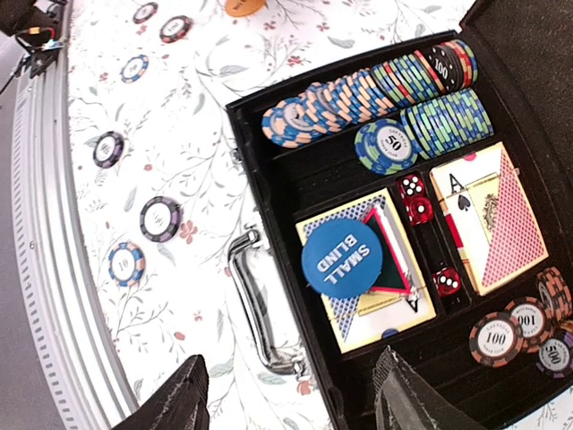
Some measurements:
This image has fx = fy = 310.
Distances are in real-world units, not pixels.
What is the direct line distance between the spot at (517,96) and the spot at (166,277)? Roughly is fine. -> About 313 mm.
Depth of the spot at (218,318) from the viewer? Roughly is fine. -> About 224 mm.
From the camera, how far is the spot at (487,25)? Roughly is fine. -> About 174 mm.
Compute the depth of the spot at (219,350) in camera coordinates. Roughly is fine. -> About 219 mm.
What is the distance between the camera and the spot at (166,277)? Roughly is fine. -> About 239 mm.
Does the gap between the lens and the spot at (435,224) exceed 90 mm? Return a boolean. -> True
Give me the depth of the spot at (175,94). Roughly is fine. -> About 273 mm.
